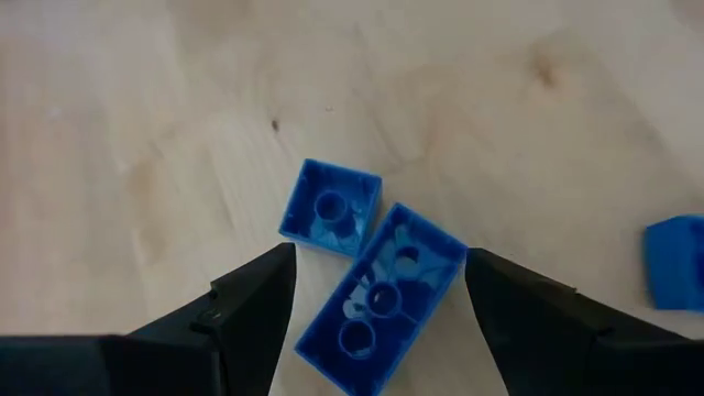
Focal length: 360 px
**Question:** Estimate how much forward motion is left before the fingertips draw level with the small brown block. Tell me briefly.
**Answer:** There isn't a small brown block in this view.

**Question:** Does this frame include the long blue block? Reply YES or NO.
**Answer:** YES

**Question:** From the wrist camera view, how far is the small square blue block at [329, 206] from the fingertips? Answer in a sentence.
**Answer:** From the end effector fingertips to the small square blue block at [329, 206] it is 39 mm.

